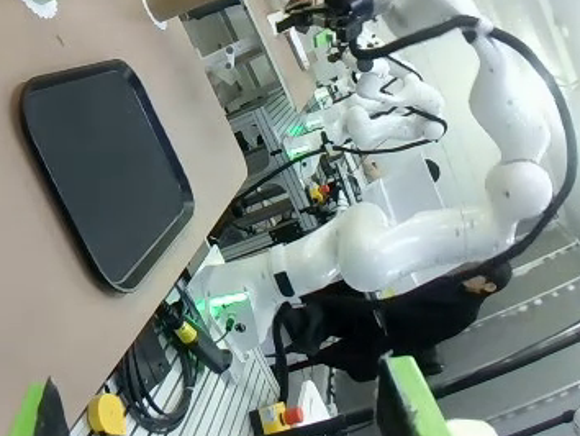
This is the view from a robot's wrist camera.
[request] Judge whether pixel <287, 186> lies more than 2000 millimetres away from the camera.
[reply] Yes
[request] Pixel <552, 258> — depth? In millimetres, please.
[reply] 4876 millimetres
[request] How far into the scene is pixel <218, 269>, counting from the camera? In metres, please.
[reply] 1.231 metres
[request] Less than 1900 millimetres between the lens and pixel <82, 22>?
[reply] Yes
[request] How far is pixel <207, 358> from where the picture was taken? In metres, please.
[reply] 1.050 metres
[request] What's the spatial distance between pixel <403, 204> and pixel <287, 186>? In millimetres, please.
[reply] 574 millimetres
